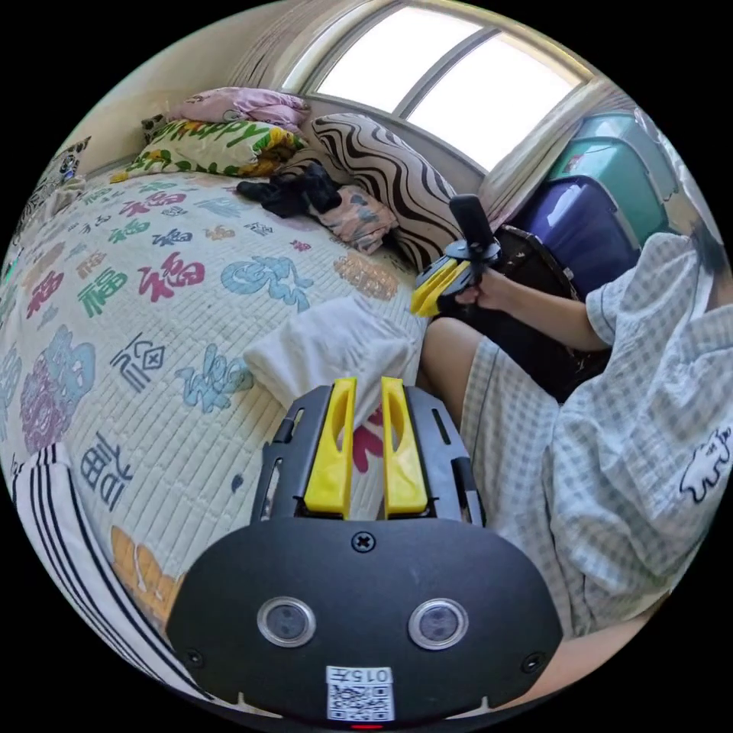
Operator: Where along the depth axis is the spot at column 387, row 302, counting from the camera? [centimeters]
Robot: Depth: 46.3 cm.
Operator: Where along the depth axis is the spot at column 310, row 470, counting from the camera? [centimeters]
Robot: Depth: 7.1 cm.
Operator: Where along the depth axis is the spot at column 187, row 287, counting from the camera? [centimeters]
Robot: Depth: 23.5 cm.
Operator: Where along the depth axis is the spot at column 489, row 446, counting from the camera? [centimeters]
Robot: Depth: 30.1 cm.
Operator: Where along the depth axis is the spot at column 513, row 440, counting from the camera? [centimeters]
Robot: Depth: 28.2 cm.
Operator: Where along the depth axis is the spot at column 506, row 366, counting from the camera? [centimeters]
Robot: Depth: 36.1 cm.
